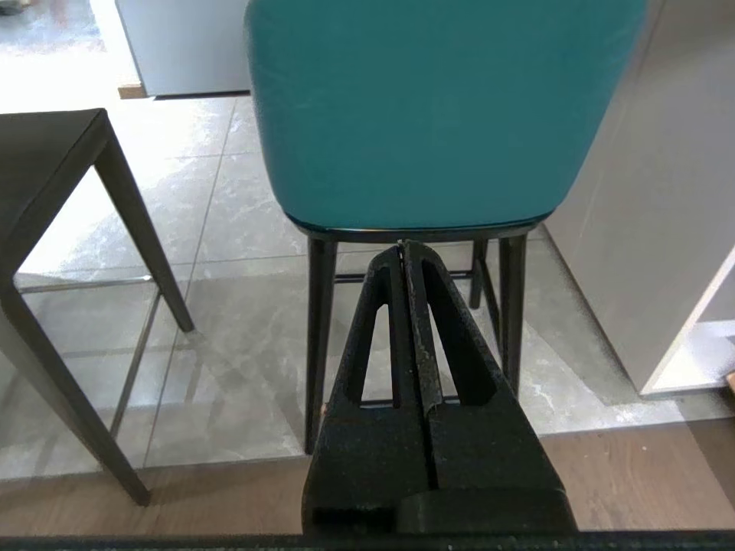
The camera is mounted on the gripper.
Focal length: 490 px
Give me the range from the camera to pixel (108, 69). Use centimeters.

243.9

What's the depth to pixel (429, 86) in centimeters?

44.0

From the camera's point of view, how much farther is pixel (488, 316) than pixel (651, 50) in centimeters?

37.6

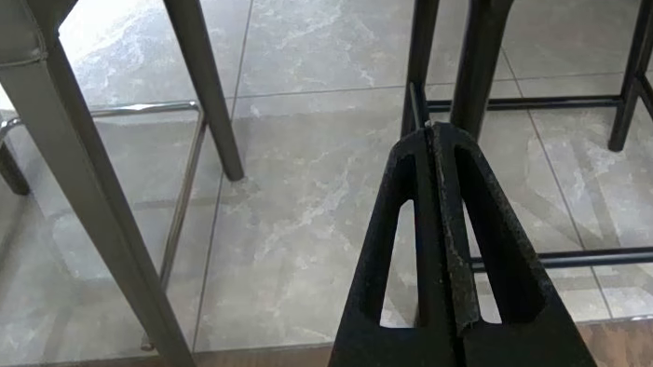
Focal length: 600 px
Give me the range from the camera to pixel (639, 132). Use centimeters.

111.8

What's the depth to pixel (108, 277) in centimeters?

98.7

From the camera's point of view, how much farther is pixel (243, 137) than pixel (131, 251) in centimeters?

58.9

